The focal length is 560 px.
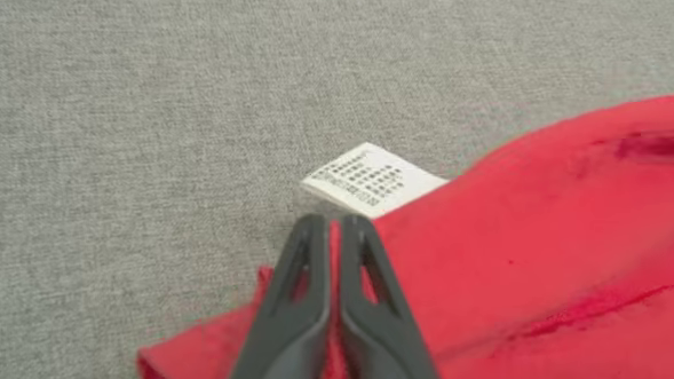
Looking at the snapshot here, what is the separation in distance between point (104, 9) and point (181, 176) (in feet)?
0.223

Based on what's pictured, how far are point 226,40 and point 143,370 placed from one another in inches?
4.52

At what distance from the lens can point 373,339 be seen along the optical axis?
76mm

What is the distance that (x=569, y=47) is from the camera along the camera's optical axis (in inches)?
10.42

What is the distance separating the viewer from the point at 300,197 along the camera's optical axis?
174 millimetres

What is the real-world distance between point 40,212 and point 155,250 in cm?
3.2

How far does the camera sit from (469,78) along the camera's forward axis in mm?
229

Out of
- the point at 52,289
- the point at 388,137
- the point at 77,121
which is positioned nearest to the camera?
the point at 52,289

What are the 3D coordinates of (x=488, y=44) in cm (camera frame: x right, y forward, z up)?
(6.6, 24.5, 6.3)

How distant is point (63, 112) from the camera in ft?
0.529

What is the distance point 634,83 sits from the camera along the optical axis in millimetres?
269

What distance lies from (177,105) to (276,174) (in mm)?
38

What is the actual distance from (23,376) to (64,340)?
0.47 inches

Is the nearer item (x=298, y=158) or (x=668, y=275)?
(x=298, y=158)

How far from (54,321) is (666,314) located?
19.9 cm

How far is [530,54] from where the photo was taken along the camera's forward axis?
251 millimetres

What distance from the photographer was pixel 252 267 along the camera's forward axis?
6.25 inches

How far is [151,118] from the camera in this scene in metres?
0.170

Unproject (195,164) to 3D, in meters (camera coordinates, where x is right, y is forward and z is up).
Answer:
(-0.043, 0.168, 0.008)

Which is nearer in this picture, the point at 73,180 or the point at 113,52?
the point at 73,180

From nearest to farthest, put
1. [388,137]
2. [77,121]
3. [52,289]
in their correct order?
[52,289]
[77,121]
[388,137]

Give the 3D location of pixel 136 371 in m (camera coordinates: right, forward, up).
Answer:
(-0.050, 0.136, -0.046)
